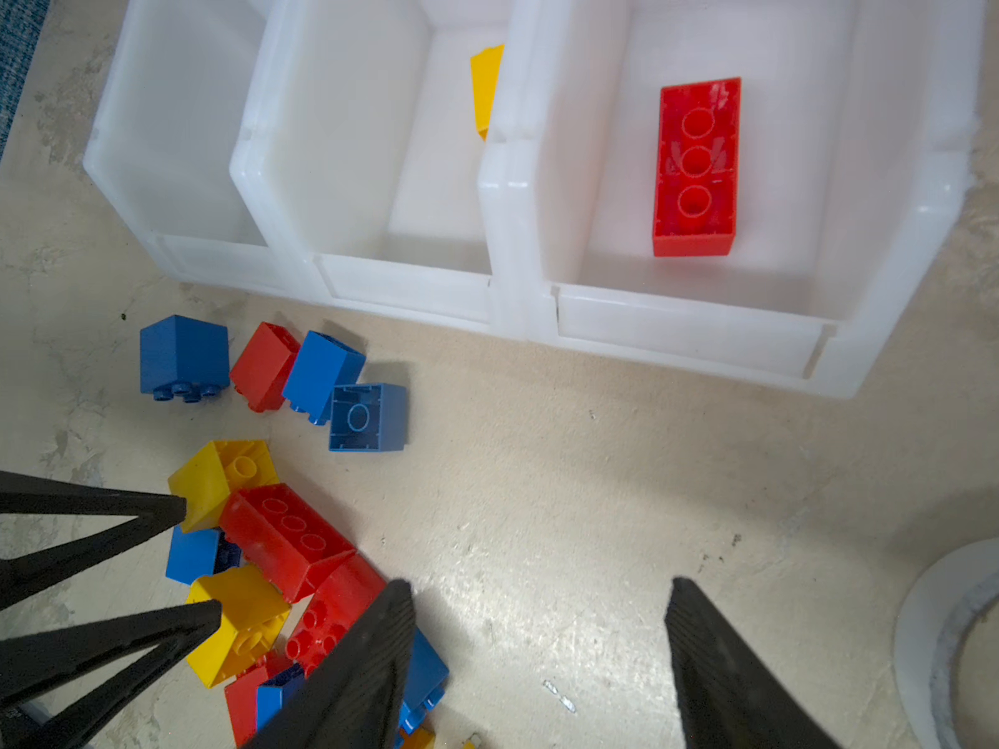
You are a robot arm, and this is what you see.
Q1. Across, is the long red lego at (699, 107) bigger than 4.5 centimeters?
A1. no

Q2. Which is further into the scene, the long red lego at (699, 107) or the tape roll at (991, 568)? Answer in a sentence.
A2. Given the long red lego at (699, 107) and the tape roll at (991, 568), the farther one from the lens is the long red lego.

